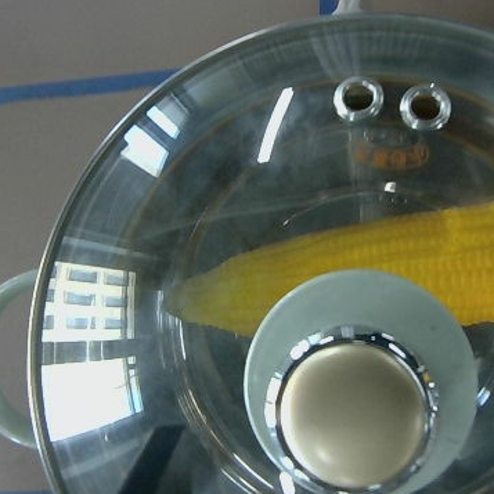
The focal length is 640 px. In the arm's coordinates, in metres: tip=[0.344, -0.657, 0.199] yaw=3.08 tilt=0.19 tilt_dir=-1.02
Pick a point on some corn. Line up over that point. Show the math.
Corn: at (468, 252)
Where the gripper would land: (381, 434)
Error right in the image ≈ 0.031 m
Error up in the image ≈ 0.042 m
Image right, in the arm's axes = (cos(yaw), sin(yaw)) = (cos(3.08), sin(3.08)) = (-0.998, 0.062)
Image up, in the arm's axes = (-sin(yaw), cos(yaw)) = (-0.062, -0.998)
Move = error right · image right + error up · image up = 0.031 · (-0.998, 0.062) + 0.042 · (-0.062, -0.998) = (-0.034, -0.040) m
New position = tip + move = (0.344, -0.657) + (-0.034, -0.040) = (0.310, -0.697) m
Length of the move = √((-0.034)² + (-0.040)²) = 0.052 m
Already lined up (within 0.02 m)? 0.052 ≥ 0.02, so no
